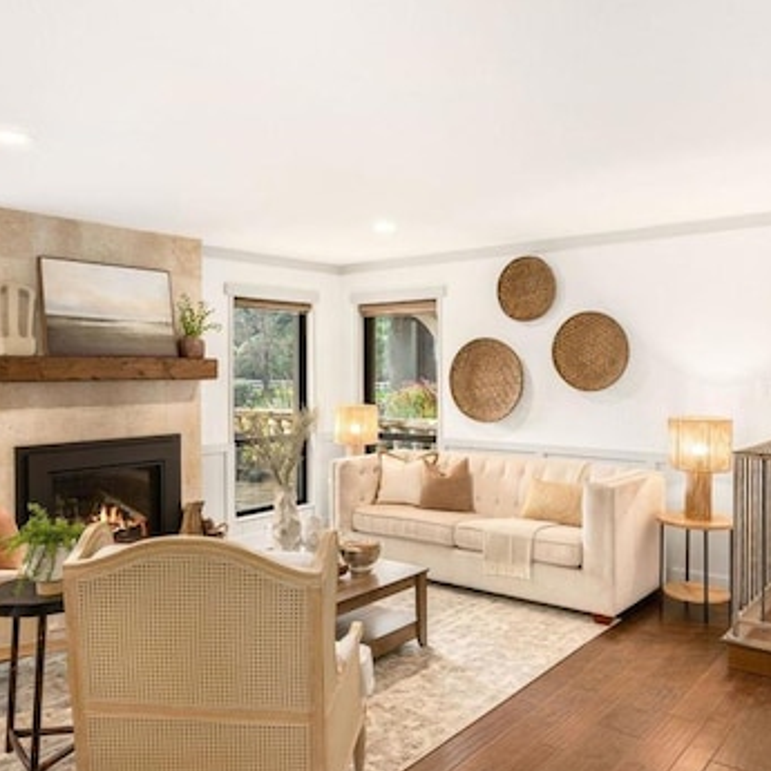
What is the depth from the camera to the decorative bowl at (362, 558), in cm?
386.9
